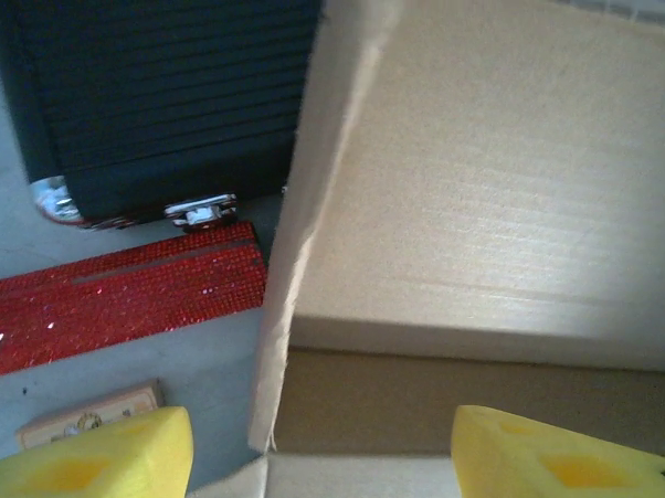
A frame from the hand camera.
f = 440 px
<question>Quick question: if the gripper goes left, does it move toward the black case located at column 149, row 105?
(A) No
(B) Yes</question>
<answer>B</answer>
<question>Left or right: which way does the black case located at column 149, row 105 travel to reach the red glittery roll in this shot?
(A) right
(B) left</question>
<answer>B</answer>
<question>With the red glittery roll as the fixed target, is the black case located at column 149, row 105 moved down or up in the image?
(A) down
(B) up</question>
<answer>A</answer>
